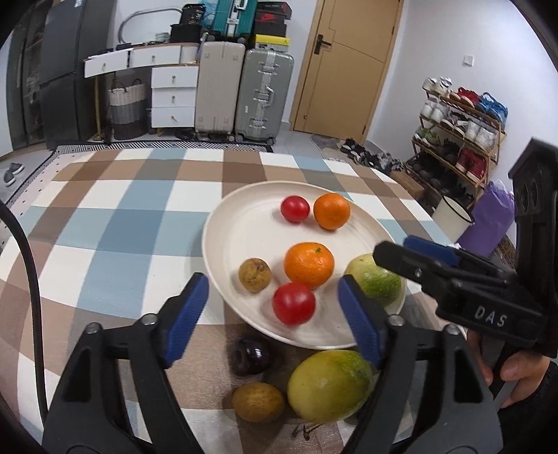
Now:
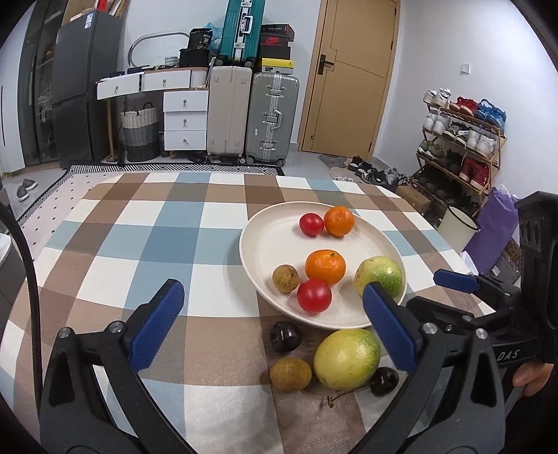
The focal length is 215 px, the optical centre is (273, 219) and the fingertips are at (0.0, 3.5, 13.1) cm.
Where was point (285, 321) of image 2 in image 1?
[251, 334]
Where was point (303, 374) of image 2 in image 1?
[274, 404]
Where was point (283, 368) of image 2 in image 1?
[249, 396]
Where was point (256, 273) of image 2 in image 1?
[223, 269]
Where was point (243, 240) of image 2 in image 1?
[210, 225]
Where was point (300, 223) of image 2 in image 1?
[282, 207]
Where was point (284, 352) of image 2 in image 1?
[251, 374]
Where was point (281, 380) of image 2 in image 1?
[247, 410]
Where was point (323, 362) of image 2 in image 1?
[300, 390]
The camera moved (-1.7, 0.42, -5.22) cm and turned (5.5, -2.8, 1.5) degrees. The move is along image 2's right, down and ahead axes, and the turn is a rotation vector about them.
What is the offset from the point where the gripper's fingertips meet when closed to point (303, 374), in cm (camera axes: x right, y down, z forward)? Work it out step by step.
Same point in image 1: (274, 404)
Lens distortion: too large to triangulate
Depth ≈ 13.9 cm
Right of the camera ≈ 2.5 cm
Down from the camera ≈ 12.5 cm
From the fingertips = (right, down, depth) - fingertips = (2.5, 12.5, 13.9) - (0.0, 3.5, 13.1) = (2.5, 9.0, 0.8) cm
Would closing now pinch that exact spot? no
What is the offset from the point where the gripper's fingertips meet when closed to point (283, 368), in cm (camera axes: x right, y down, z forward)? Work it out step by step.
Same point in image 1: (249, 396)
Lens distortion: too large to triangulate
Depth ≈ 14.2 cm
Right of the camera ≈ 0.8 cm
Down from the camera ≈ 12.1 cm
From the fingertips = (right, down, depth) - fingertips = (0.8, 12.1, 14.2) - (0.0, 3.5, 13.1) = (0.8, 8.6, 1.1) cm
Would closing now pinch that exact spot? no
